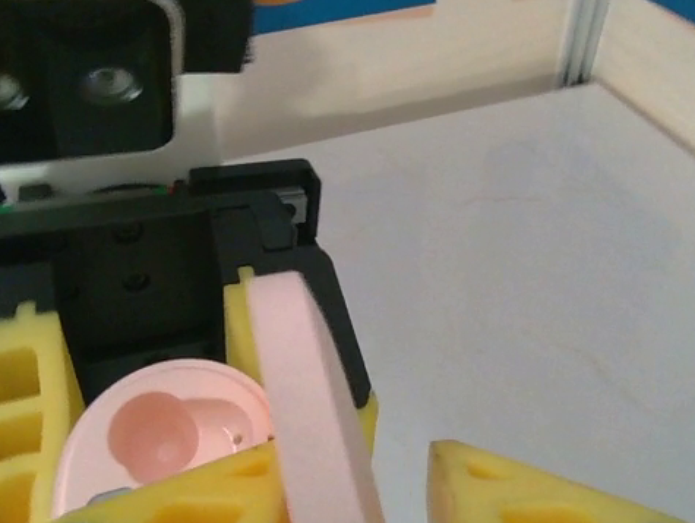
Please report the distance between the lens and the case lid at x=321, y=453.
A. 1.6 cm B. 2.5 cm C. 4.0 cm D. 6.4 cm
D.
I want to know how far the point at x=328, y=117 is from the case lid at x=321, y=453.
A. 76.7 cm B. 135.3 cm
A.
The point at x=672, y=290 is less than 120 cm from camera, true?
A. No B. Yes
B.
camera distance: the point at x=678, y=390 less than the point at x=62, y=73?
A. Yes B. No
B.
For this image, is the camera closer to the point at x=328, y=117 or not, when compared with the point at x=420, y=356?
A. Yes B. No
B.
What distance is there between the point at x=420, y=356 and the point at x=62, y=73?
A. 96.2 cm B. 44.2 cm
B.
